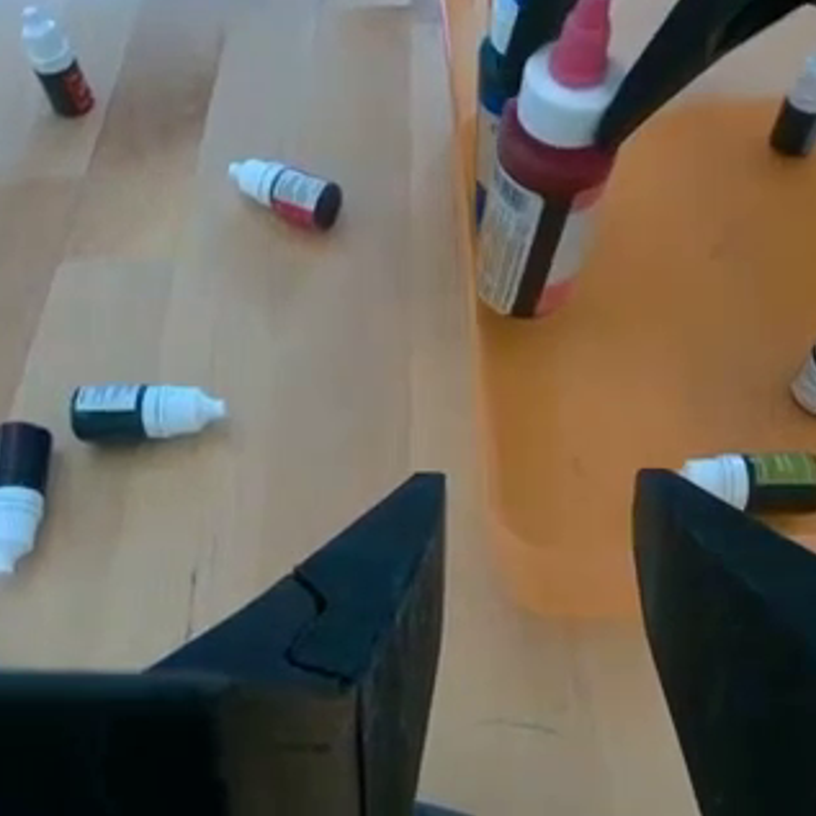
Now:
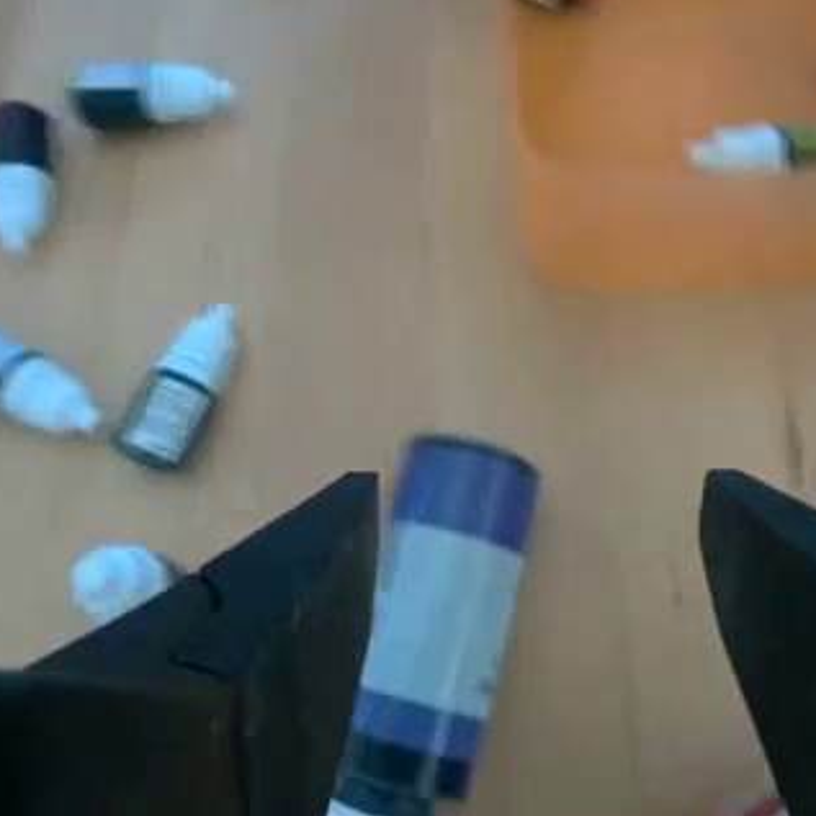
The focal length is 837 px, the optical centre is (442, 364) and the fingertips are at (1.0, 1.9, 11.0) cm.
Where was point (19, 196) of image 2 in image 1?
[10, 519]
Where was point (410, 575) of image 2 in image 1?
out of view
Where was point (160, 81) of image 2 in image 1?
[155, 402]
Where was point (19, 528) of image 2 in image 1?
out of view
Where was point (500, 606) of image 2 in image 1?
out of view
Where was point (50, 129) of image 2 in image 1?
[49, 445]
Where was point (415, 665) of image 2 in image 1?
out of view
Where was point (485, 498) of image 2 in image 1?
out of view
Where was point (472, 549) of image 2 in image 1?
out of view
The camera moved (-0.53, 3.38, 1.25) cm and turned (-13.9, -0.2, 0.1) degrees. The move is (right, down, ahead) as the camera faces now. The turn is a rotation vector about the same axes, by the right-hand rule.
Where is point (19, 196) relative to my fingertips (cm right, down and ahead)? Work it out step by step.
Same point in image 1: (10, 519)
Lens distortion: small
Corrected for the turn = (10, 519) rotated by (13.9, 0.2, -0.1) degrees = (20, 315)
Parallax in y = 315 − 196 = 119 px
Pixels from centre = 315 − 364 = -49 px
Depth = (focal length × move down − pixels from centre × move ahead) / parallax = (837 × 3.38 − (-49) × 1.25) / 119 = (2829.06 − (-61.25)) / 119 = 2890.31 / 119 = 24.3 cm
Right of the camera = (x − centre x) × depth / focal length = (19 − 442) × 24.3 / 837 = -12.3 cm
Down from the camera = (y − centre y) × depth / focal length = (196 − 364) × 24.3 / 837 = -4.9 cm
From the fingertips = (right, down, depth) − fingertips = (-12.3, -4.9, 24.3) − (1.0, 1.9, 11.0) = (-13.3, -6.8, 13.3) cm
Is that point where the fingertips would close? no
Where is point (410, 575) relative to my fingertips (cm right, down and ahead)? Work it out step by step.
Same point in image 1: out of view, so can't triangulate
Depth ≈ 18.2 cm
Right of the camera = (x − centre x) × depth / focal length = (410 − 442) × 18.2 / 837 = -0.7 cm
Down from the camera = (y − centre y) × depth / focal length = (575 − 364) × 18.2 / 837 = 4.6 cm
From the fingertips = (right, down, depth) − fingertips = (-0.7, 4.6, 18.2) − (1.0, 1.9, 11.0) = (-1.7, 2.7, 7.2) cm
Is that point where the fingertips would close? no
